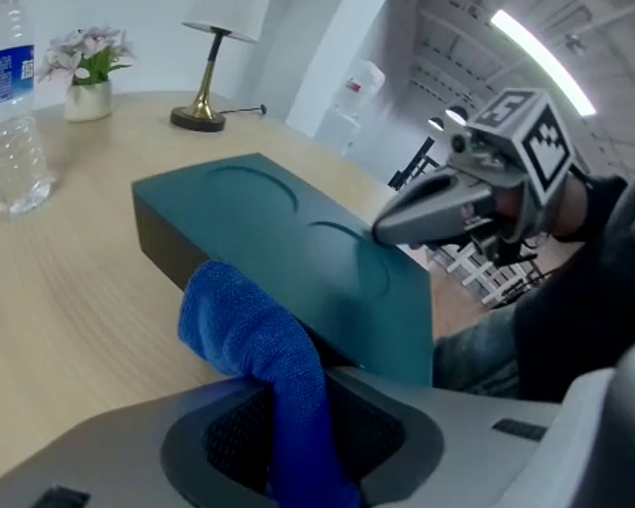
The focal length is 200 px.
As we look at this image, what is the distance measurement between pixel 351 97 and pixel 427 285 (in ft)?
5.723

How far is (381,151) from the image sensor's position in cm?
447.3

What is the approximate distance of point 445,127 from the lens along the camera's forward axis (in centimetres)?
411.4

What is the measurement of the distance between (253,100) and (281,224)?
122.3 centimetres

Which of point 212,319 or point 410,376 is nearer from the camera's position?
point 212,319

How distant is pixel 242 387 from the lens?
0.070 metres

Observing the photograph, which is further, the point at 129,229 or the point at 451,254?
the point at 451,254

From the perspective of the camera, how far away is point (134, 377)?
0.084 m

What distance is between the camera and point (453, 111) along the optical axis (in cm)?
306.2

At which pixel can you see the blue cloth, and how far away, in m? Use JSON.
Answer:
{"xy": [245, 331], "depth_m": 0.088}

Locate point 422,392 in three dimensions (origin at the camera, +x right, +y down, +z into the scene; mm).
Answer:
(40, 50, 62)

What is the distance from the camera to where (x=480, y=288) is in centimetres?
307.1

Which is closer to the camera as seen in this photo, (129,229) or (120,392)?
(120,392)

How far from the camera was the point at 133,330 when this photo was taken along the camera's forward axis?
0.335 feet

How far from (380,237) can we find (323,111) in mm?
1564

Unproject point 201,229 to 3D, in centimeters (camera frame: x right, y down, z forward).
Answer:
(-6.8, -1.6, 10.9)

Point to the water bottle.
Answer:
(3, 103)

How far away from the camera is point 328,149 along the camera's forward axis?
702mm

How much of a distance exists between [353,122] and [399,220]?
1649mm
